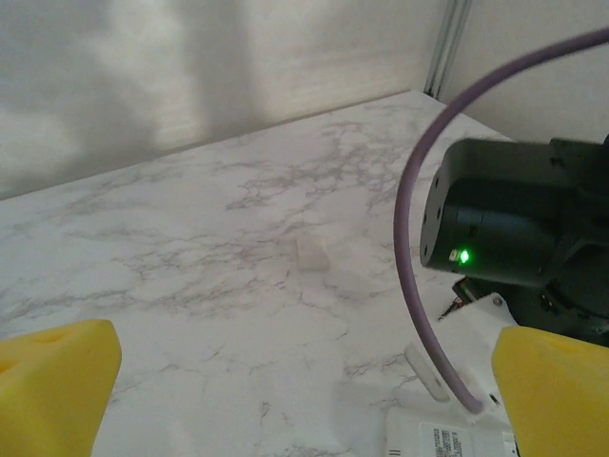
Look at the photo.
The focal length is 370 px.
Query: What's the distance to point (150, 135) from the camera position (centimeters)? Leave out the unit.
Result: 58.5
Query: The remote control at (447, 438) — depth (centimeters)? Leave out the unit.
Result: 29.8
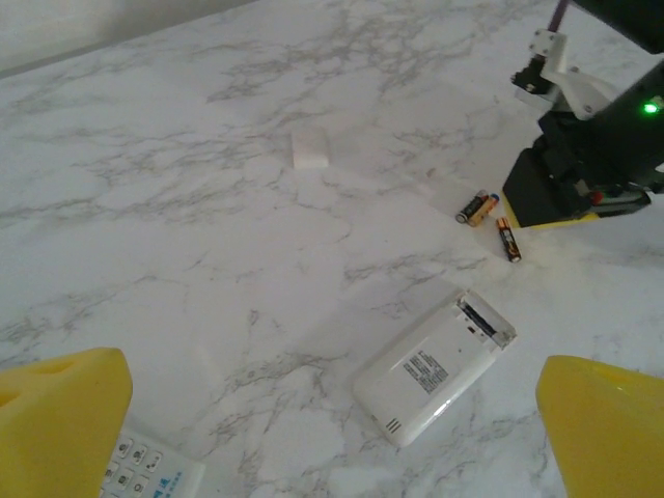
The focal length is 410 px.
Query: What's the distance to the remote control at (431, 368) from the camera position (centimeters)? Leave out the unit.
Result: 28.2
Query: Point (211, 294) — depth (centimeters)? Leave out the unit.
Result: 32.8
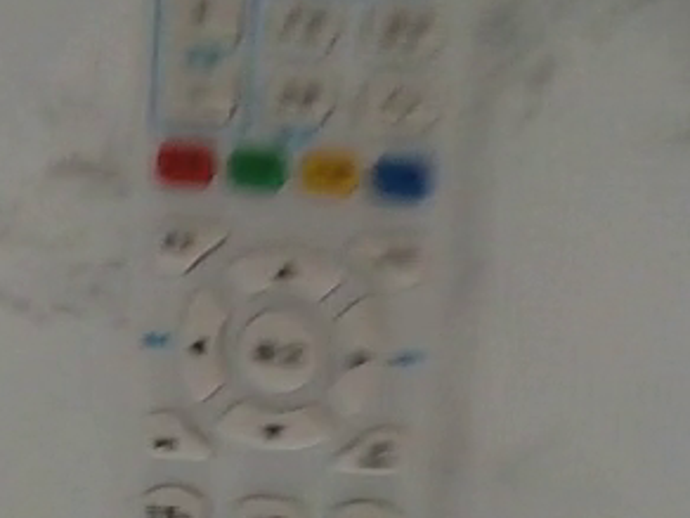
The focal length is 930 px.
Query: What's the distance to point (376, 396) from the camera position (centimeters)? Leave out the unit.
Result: 15.6
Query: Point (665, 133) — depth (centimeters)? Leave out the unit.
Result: 15.8
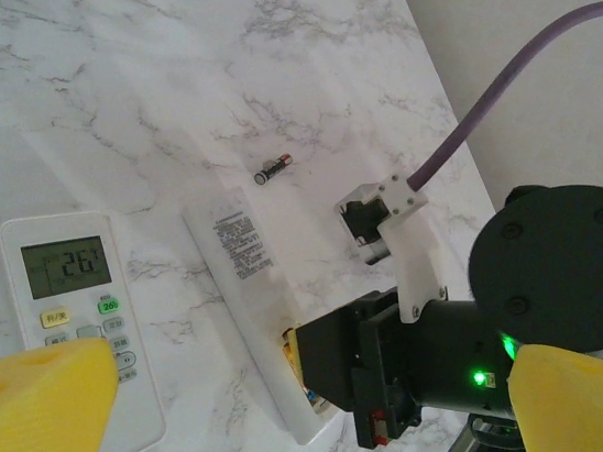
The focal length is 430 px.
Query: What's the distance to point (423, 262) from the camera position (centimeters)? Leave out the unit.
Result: 22.7
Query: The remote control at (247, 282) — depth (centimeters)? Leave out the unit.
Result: 28.9
